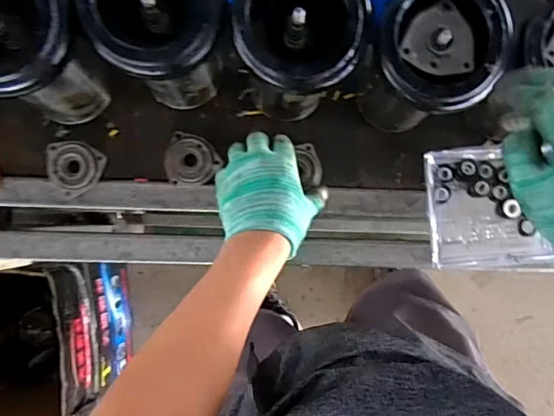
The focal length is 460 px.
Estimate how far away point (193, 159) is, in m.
0.561
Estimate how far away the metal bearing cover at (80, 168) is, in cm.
55.9
